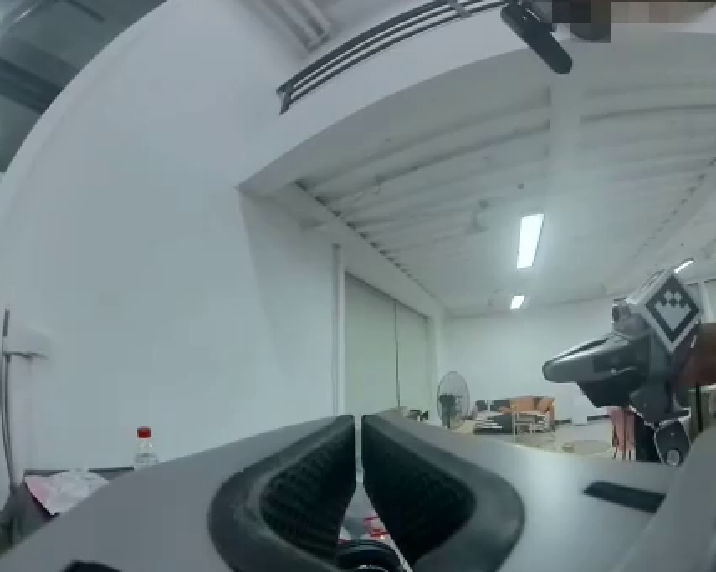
Which one's further back, the surface at (457,377) or the surface at (296,362)?
Options: the surface at (457,377) | the surface at (296,362)
the surface at (457,377)
Which one's further back, the surface at (427,268) or the surface at (260,358)?
Options: the surface at (427,268) | the surface at (260,358)
the surface at (427,268)
Which one's further back, the surface at (265,250) or the surface at (228,430)?
Options: the surface at (228,430) | the surface at (265,250)
the surface at (265,250)
